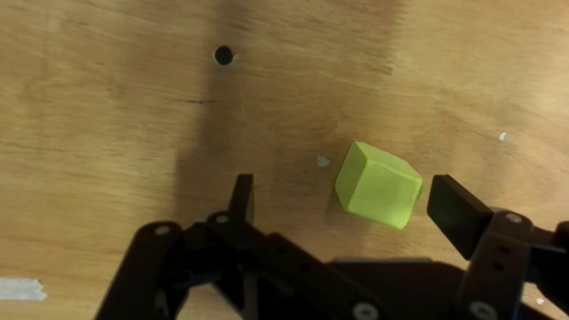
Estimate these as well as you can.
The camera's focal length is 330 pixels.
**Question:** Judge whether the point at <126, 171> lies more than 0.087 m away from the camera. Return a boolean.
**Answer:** true

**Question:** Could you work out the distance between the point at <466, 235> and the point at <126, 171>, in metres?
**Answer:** About 0.176 m apart.

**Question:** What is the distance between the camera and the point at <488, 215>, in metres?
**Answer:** About 0.125 m.

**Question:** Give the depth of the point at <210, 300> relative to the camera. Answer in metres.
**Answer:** That's 0.211 m.

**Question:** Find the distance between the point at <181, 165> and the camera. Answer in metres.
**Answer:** 0.191 m or so.

